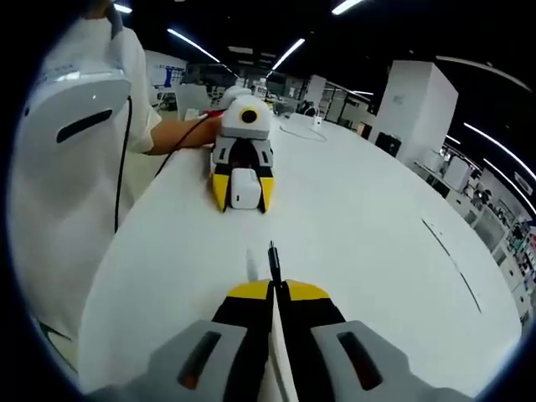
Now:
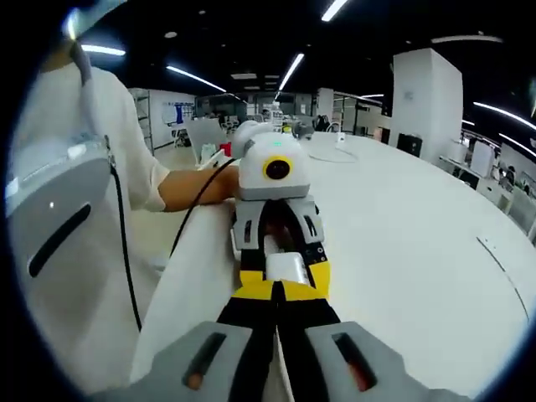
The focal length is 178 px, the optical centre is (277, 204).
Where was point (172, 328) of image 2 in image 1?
[148, 217]
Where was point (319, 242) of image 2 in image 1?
[268, 167]
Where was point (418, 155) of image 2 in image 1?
[394, 155]
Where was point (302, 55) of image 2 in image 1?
[303, 40]
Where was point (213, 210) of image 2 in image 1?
[193, 151]
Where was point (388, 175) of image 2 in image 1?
[350, 156]
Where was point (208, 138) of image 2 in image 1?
[193, 103]
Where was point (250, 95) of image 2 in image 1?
[242, 70]
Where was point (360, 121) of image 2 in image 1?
[346, 114]
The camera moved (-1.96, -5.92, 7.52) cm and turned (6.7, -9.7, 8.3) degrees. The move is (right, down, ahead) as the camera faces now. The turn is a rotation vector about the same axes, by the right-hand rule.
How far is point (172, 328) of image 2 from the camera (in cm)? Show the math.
Match in image 1: (148, 217)
Lens distortion: too large to triangulate
Depth ≈ 11.1 cm
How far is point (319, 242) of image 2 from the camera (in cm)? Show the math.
Match in image 1: (268, 167)
Lens distortion: small
Corrected for the turn = (268, 167) rotated by (-6.7, 9.7, -8.3) degrees = (294, 188)
Shift in y = 188 − 242 = -54 px
Pixels from centre = 188 − 204 = -16 px
Depth = (focal length × move down − pixels from centre × move ahead) / shift = (178 × (-5.92) − (-16) × 7.52) / (-54) = (-1053.76 − (-120.32)) / (-54) = -933.44 / (-54) = 17.3 cm
